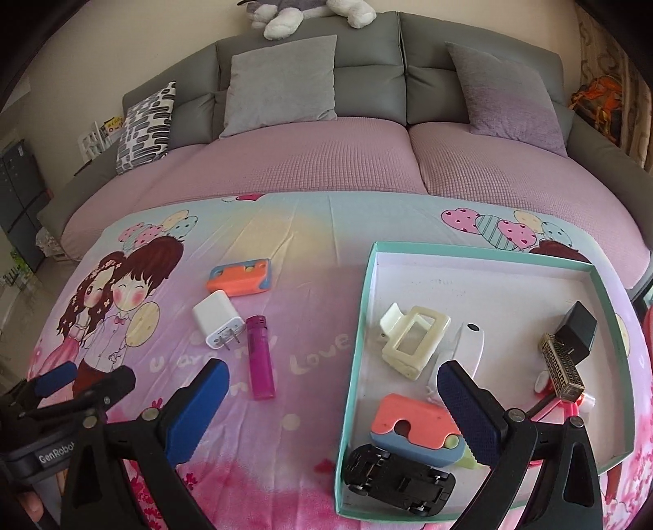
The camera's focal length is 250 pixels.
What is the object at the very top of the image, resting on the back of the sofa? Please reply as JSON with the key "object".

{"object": "grey and white plush toy"}

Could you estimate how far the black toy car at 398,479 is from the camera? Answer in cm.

Around 11.8 cm.

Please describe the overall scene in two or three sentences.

A table with a colourful cartoon-patterned cover stands in front of a grey sofa with pink seat covers and several cushions. A shallow tray on the table holds an assortment of small items, and a few more items lie beside it. Black gripper arms with blue pads extend into the view from the bottom.

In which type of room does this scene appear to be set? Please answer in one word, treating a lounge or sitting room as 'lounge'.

Lounge

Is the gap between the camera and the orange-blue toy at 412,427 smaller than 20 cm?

Yes.

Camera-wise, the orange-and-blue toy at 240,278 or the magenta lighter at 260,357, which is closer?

The magenta lighter.

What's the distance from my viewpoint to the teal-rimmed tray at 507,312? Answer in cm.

Around 19.8 cm.

